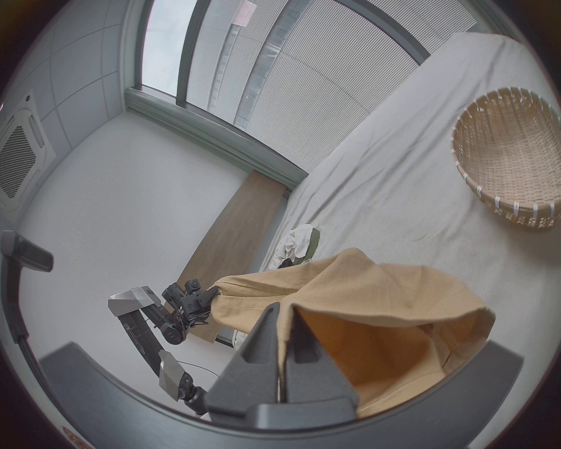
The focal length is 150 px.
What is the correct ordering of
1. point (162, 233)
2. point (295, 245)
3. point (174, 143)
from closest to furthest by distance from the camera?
point (295, 245) → point (162, 233) → point (174, 143)

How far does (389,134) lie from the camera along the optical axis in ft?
1.555

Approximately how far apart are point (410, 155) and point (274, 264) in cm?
72.0

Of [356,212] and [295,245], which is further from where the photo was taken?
[295,245]

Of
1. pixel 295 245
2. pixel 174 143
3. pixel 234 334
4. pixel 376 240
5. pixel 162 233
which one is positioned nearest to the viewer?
pixel 376 240

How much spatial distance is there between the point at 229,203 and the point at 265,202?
13.12 inches

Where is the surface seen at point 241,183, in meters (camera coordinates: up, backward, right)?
(0.426, -1.479, -0.389)

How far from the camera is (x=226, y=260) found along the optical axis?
104.5 cm

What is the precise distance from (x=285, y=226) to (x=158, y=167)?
1.349 metres

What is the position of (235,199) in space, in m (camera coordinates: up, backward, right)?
(0.226, -1.290, -0.394)

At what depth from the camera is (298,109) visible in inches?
40.79

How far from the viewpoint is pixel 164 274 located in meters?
0.913

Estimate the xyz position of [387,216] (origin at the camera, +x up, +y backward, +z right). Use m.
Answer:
(0.025, -0.345, 0.282)

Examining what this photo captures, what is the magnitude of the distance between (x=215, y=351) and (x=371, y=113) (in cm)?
187.1

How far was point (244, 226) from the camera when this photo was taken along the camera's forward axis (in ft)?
3.986

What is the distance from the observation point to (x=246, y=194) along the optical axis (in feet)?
4.449

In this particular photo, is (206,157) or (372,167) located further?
(206,157)

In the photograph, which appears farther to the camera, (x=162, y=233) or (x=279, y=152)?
(x=279, y=152)

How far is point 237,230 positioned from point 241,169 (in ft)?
2.425

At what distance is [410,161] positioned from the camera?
331mm

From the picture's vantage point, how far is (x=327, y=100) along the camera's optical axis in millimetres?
911

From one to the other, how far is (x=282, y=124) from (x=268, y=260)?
44.67 inches

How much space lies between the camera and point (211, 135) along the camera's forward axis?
49.74 inches
